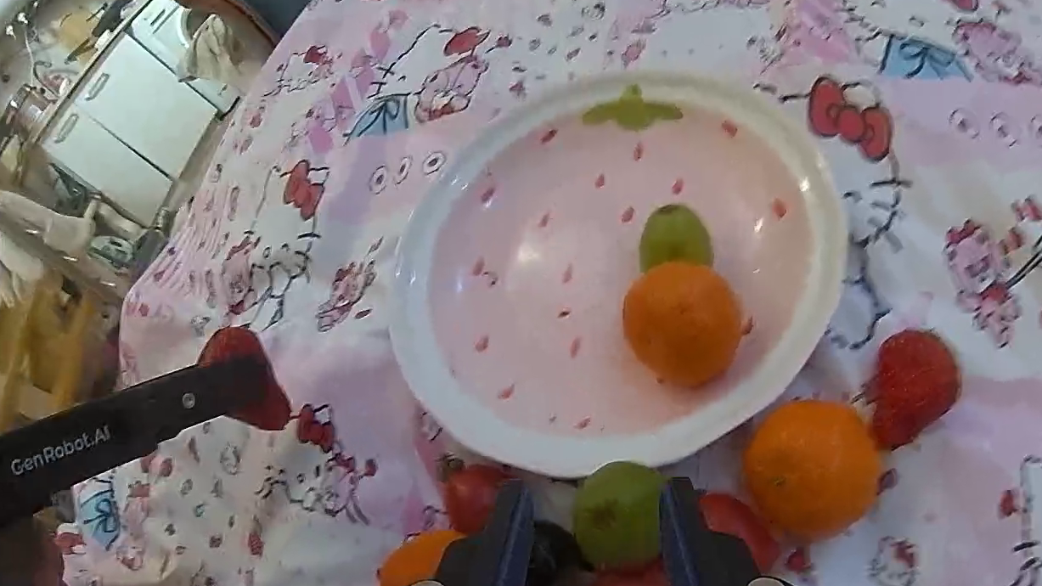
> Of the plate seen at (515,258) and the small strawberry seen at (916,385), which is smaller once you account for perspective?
The small strawberry
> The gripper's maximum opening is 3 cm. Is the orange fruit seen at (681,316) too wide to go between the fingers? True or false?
True
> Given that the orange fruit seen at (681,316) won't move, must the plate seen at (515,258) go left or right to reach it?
Right
